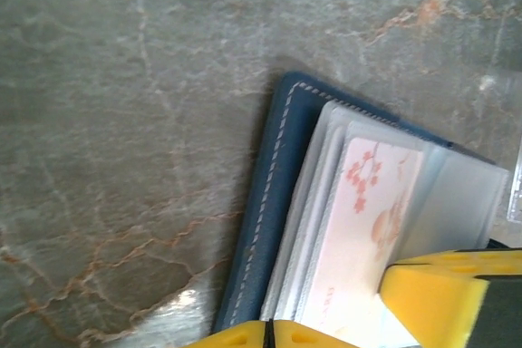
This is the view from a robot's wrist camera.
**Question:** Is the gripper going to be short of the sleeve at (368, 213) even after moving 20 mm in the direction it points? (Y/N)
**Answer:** Y.

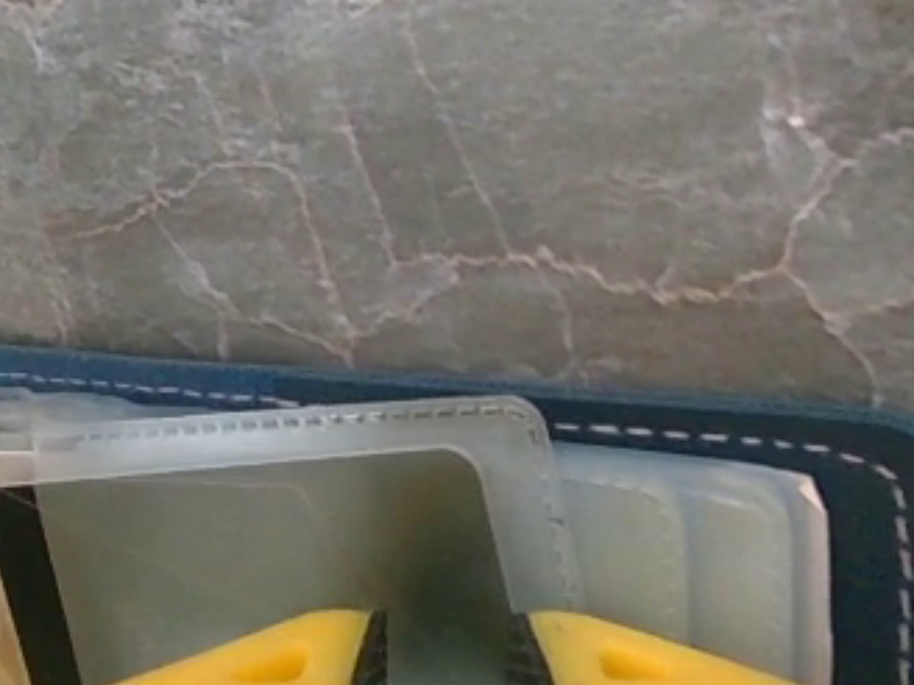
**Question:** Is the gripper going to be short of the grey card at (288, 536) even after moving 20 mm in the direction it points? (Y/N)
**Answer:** N.

